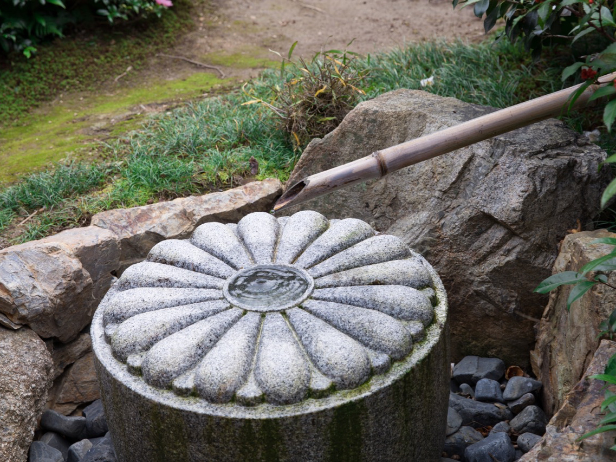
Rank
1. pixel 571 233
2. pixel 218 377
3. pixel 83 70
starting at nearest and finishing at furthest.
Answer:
pixel 218 377 < pixel 571 233 < pixel 83 70

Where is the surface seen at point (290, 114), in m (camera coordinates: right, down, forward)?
(-0.13, -0.91, 4.83)

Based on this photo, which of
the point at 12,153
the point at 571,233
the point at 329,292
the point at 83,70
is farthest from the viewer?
the point at 83,70

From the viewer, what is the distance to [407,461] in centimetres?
238

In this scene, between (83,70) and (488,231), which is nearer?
(488,231)

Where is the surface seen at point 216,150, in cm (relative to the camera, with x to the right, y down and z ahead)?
(-70, -62, 479)

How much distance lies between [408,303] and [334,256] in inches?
18.5

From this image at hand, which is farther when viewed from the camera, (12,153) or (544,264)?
(12,153)

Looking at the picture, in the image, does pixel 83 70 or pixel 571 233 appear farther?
pixel 83 70

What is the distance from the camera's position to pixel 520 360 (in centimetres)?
355

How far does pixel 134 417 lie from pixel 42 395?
1175 mm

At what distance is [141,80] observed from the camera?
6.82 m

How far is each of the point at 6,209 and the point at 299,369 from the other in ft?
10.0

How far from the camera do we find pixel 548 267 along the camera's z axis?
11.0 feet

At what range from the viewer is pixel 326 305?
2468 millimetres

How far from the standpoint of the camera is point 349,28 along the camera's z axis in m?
8.14

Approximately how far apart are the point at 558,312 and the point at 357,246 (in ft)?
3.82

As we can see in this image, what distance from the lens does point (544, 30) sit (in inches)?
130

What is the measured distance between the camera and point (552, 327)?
3212 mm

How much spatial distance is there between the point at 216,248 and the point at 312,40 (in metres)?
5.55

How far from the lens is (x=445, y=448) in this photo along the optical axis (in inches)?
118

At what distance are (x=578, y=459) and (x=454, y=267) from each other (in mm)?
1454

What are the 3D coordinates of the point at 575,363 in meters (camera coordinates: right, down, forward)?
(1.26, 0.62, 2.91)
